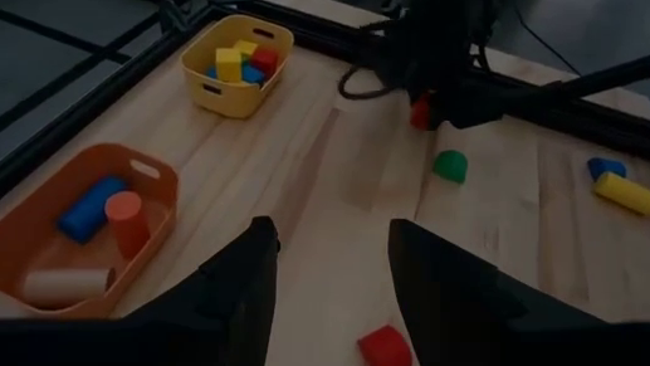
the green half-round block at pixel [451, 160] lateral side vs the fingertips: right
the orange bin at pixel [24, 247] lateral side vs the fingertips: left
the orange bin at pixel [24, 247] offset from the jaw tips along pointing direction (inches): 8
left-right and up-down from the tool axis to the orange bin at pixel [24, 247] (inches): left: 10, down: 5
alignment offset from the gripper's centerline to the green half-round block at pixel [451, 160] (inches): right: 7, down: 4
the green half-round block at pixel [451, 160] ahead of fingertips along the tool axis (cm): 37
